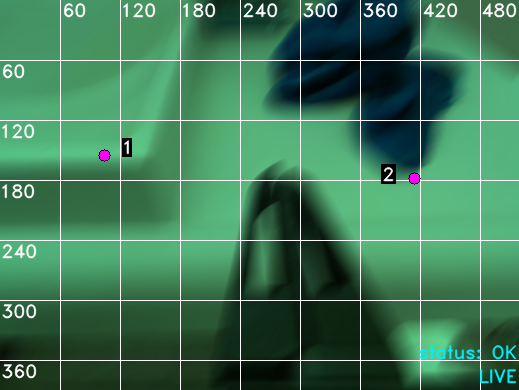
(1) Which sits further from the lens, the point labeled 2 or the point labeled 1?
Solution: The point labeled 2.
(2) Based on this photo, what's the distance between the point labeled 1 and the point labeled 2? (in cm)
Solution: 22.3 centimeters.
